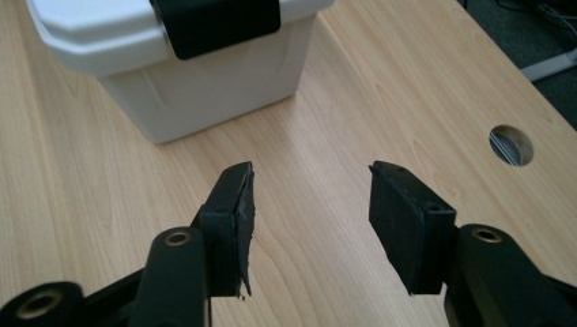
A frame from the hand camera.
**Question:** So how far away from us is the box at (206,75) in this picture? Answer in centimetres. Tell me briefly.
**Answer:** Maybe 21.6 cm.

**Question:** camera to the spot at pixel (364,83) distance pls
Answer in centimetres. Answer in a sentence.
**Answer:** I'd say 32.3 cm.

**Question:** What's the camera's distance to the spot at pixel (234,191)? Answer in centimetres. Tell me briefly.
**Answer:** Close to 8.1 cm.

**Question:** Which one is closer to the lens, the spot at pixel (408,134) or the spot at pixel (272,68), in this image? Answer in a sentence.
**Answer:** The spot at pixel (272,68) is closer.

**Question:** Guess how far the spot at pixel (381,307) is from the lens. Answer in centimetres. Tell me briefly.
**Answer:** 23.9 cm or so.

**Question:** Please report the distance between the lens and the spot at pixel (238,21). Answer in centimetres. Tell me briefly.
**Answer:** Looks like 16.7 cm.

